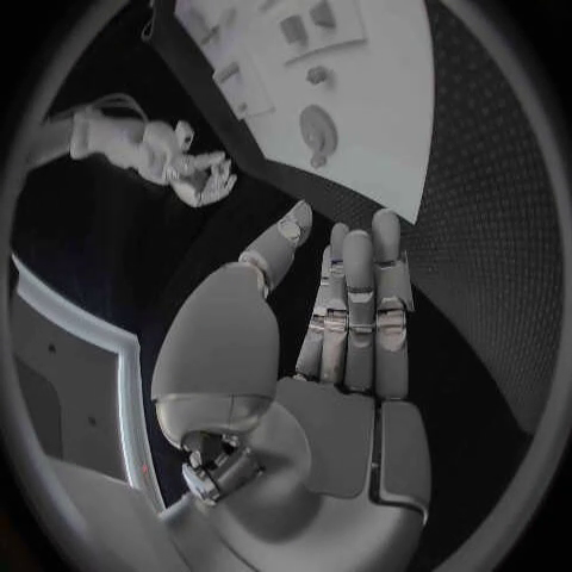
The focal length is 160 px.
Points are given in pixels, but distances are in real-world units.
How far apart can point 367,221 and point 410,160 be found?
141 mm

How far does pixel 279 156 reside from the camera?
12.93 inches

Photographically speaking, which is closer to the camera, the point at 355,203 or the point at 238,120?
the point at 355,203

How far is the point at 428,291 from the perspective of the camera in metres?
0.217

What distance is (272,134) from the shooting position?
10.77 inches

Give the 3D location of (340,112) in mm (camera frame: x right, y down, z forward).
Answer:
(59, -156, 137)

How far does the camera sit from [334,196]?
28.9 cm

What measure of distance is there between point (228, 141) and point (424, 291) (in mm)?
707

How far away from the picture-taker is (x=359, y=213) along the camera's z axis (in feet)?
0.853

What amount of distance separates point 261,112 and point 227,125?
281mm

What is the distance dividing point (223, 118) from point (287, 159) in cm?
27.7

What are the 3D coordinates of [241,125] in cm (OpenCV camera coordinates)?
(-12.5, -33.7, 33.5)

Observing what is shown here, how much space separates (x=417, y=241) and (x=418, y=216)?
0.038 m

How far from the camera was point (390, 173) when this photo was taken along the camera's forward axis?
0.147m

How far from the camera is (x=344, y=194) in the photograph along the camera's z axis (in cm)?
25.6

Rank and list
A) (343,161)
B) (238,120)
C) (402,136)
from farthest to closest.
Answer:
(238,120) > (343,161) > (402,136)

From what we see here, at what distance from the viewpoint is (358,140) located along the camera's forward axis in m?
0.149

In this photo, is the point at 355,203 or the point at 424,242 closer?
the point at 424,242

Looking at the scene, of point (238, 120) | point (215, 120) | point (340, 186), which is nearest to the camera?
point (340, 186)

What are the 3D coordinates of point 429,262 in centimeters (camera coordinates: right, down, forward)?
(20.6, -2.6, 17.9)

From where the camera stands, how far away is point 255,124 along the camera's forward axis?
0.284m

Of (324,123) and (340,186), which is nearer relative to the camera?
(324,123)
